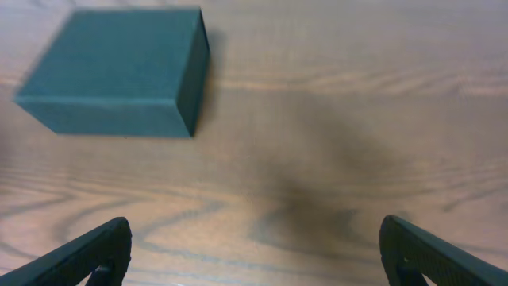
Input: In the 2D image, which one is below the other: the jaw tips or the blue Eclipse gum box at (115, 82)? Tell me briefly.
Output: The jaw tips appear below the blue Eclipse gum box at (115, 82) in the 2D image.
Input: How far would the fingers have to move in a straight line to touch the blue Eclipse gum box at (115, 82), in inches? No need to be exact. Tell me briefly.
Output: 11 in in a straight line.
